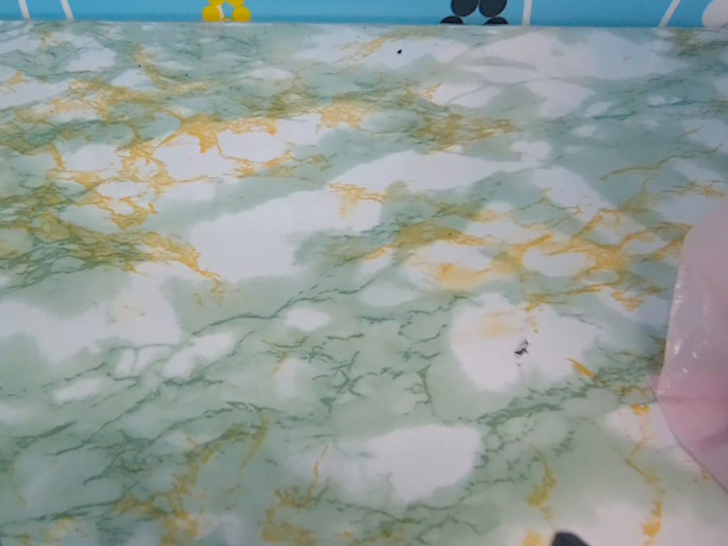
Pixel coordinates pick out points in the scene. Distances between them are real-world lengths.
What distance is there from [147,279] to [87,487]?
0.279ft

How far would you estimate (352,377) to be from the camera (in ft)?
0.695

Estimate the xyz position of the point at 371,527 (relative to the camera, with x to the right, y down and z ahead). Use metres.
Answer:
(0.001, 0.075, 0.180)

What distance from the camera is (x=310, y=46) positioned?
0.363 m

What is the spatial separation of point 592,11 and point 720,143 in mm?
170

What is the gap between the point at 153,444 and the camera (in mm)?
185

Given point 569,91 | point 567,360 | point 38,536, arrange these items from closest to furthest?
point 38,536
point 567,360
point 569,91

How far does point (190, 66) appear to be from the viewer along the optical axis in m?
0.335

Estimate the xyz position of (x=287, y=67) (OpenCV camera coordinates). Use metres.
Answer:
(-0.050, -0.124, 0.343)

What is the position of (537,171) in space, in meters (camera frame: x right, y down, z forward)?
(0.086, -0.050, 0.301)

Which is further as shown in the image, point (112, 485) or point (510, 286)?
point (510, 286)

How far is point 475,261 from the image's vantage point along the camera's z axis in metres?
0.257

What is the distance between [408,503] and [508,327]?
0.082 meters

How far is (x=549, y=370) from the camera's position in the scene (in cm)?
22.6

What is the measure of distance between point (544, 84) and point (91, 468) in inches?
12.52

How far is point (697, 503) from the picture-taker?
20.1 cm

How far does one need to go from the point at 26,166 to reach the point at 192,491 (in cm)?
19.1

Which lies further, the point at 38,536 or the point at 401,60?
the point at 401,60

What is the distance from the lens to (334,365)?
8.43 inches

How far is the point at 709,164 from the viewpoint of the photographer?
0.320 m

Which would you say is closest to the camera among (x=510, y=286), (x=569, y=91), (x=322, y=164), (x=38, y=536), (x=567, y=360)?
(x=38, y=536)

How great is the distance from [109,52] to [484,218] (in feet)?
0.849

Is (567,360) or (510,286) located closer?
(567,360)
